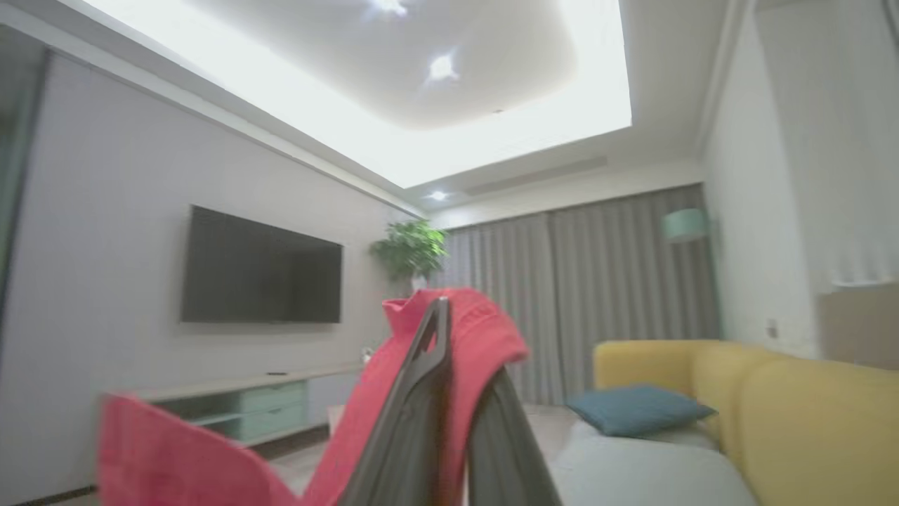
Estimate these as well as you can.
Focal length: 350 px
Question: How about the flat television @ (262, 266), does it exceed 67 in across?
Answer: No

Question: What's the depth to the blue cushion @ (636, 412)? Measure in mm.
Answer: Its depth is about 1424 mm.

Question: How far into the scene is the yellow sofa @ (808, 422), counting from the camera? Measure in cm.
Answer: That's 65.9 cm.

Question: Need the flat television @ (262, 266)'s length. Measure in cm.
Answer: Maybe 117.7 cm.

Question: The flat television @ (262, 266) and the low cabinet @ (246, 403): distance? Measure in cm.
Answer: Estimated: 94.8 cm.

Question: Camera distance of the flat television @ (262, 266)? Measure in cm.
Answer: 246.3 cm or so.

